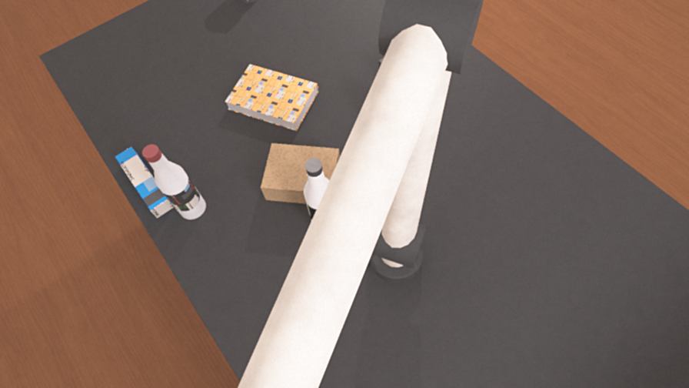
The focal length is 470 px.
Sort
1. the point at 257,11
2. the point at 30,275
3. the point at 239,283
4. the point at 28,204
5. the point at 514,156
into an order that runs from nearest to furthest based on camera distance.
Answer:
the point at 239,283 → the point at 514,156 → the point at 257,11 → the point at 30,275 → the point at 28,204

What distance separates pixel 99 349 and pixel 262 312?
1.061 metres

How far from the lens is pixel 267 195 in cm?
105.2

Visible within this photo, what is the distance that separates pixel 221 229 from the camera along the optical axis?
1.044 meters

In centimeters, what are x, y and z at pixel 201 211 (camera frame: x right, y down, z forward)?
(-32.2, 3.9, 105.6)

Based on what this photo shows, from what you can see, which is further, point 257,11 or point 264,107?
point 257,11

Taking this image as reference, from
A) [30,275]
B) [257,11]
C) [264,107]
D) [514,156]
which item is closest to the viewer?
[514,156]

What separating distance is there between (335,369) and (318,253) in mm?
554

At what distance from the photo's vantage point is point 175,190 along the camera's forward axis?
3.113 ft

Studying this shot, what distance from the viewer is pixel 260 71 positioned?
4.001ft

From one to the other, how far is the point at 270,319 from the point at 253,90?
2.885ft

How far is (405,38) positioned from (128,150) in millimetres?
863

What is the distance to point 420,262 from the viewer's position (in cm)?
94.5

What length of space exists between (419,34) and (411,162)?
0.714 ft

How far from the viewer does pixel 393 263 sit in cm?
92.7

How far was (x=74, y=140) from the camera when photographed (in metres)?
2.130

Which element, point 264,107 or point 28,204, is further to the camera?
point 28,204

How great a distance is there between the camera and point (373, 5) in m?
1.360

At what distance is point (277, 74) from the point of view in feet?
3.977

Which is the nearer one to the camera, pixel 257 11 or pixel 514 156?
pixel 514 156

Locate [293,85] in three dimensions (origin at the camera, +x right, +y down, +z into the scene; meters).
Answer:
(-0.130, -0.274, 1.190)

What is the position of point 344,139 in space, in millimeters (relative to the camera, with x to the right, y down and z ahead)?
(1, -132, 1140)

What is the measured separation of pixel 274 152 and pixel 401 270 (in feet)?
1.270
